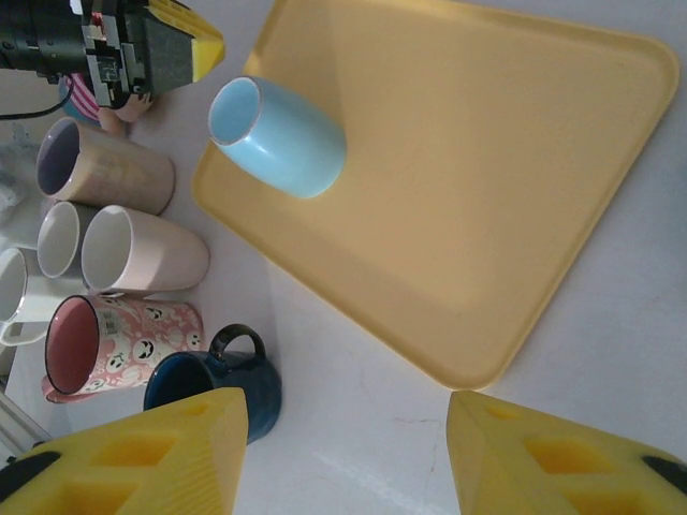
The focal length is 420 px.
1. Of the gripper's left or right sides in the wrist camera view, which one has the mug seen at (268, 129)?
left
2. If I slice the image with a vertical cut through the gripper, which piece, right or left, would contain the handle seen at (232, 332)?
left
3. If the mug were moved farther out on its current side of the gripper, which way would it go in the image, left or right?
left
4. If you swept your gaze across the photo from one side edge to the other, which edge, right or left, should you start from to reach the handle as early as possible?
left
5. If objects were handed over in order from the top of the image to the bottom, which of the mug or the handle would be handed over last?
the handle
